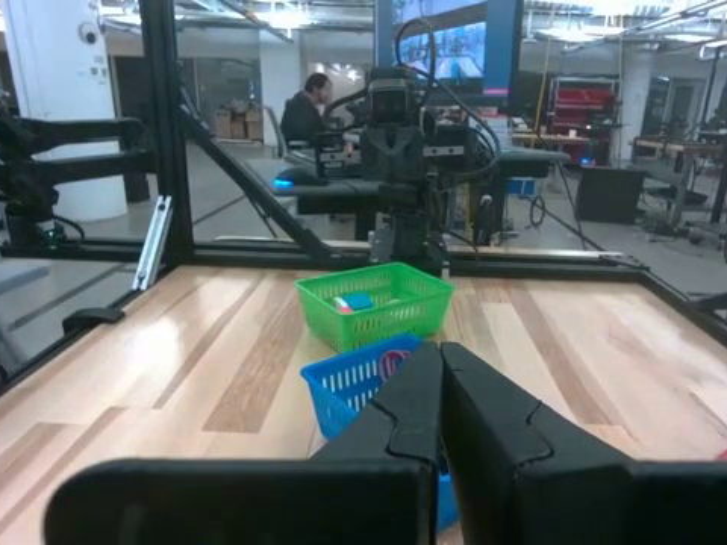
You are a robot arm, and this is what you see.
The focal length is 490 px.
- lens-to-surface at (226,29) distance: 372 cm
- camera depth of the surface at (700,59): 343 cm
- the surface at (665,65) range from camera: 351 cm
